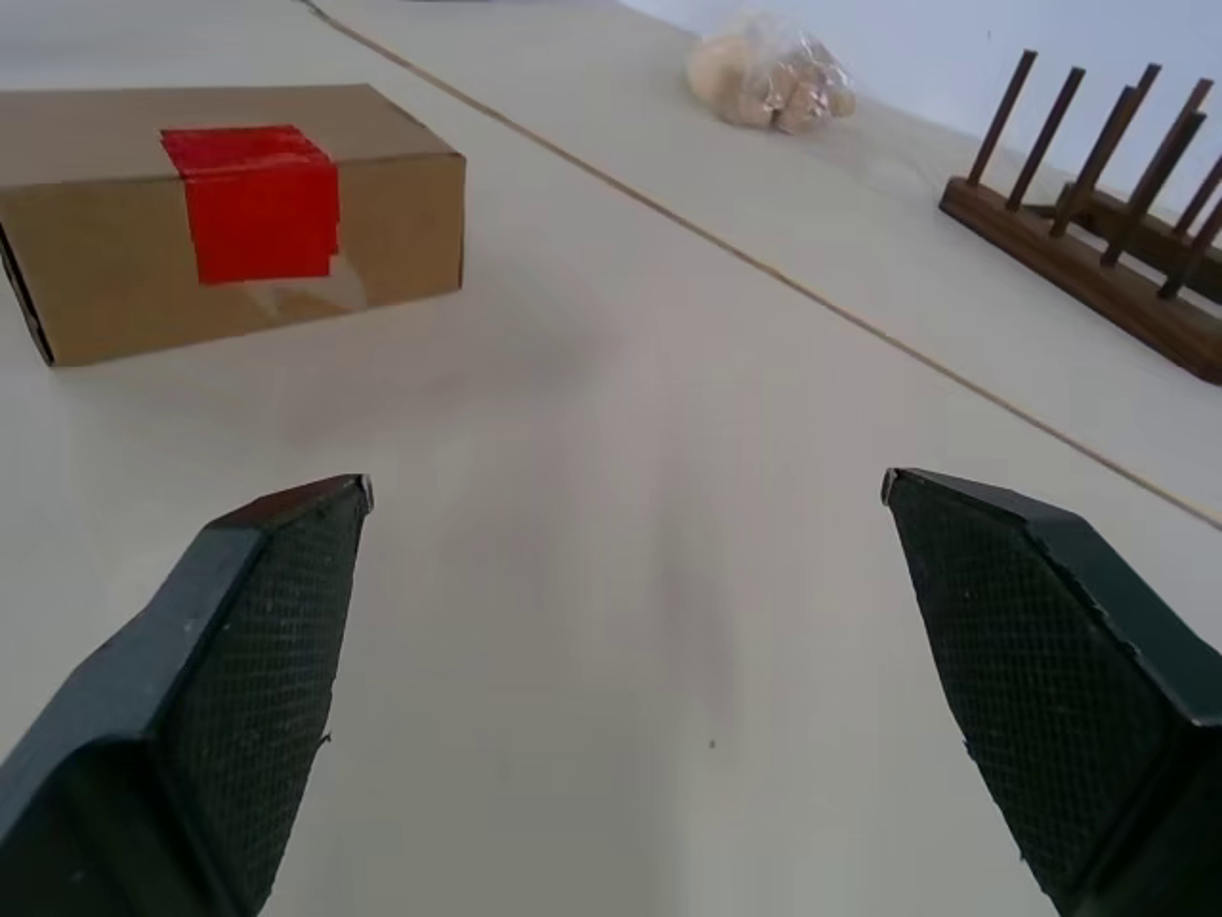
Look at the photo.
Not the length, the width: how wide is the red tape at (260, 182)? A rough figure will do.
About 4 centimeters.
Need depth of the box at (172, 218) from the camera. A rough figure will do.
20 centimeters from the camera.
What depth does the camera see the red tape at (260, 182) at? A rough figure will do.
Looks like 20 centimeters.
